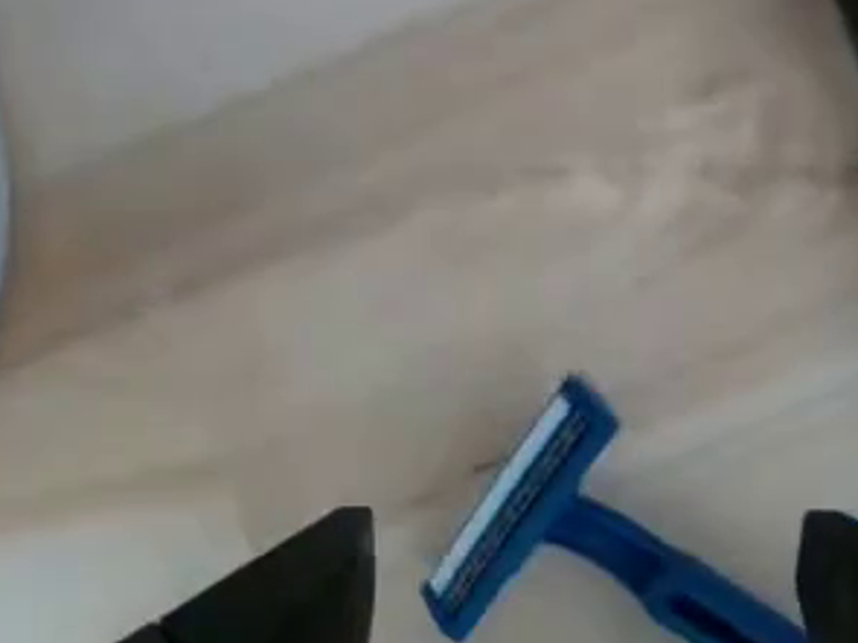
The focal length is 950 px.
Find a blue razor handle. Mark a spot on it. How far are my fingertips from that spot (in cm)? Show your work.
Where the fingertips would meet: at (590, 548), depth ~ 10.9 cm
Blue razor handle: at (702, 603), depth ~ 13.9 cm
Forward = object depth - fingertip depth = 13.9 - 10.9 = 3.0 cm
Right of the fingertips ~ 1.9 cm
Down from the fingertips ~ 1.3 cm
Distance = sqrt(forward**2 + right**2 + down**2) = sqrt(3.0**2 + 1.9**2 + 1.3**2) = 3.8 cm
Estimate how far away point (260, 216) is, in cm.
14.5
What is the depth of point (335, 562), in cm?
8.9
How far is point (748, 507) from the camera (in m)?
0.14
